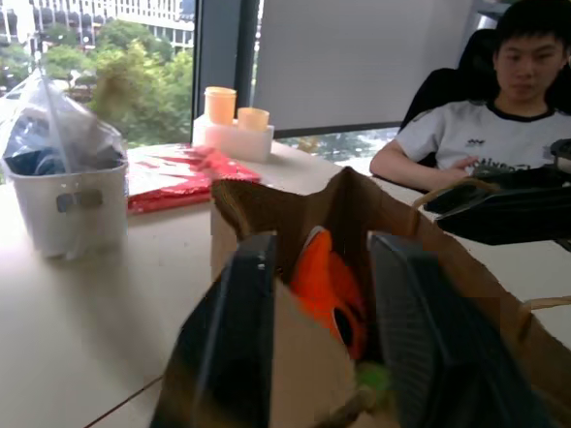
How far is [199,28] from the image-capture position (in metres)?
0.812

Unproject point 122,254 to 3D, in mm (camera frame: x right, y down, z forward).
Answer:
(-183, 45, 428)

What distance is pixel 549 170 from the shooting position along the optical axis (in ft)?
0.652

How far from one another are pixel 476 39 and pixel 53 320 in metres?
1.100

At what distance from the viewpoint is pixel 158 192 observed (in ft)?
1.724

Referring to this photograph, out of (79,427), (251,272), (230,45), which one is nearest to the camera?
(251,272)

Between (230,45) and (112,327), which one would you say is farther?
(230,45)

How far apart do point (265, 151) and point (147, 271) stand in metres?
0.418

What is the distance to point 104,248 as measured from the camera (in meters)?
0.424

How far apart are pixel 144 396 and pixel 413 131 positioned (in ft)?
3.064

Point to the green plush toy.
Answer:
(370, 378)

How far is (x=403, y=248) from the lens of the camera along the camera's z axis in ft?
0.280

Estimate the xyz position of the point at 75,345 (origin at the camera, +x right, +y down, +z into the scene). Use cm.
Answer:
(-16.7, 10.5, 29.9)

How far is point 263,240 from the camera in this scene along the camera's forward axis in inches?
3.63

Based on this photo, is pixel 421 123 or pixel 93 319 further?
pixel 421 123

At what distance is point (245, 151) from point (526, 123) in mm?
687

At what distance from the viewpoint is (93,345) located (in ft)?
0.992

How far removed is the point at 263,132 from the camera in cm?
74.1
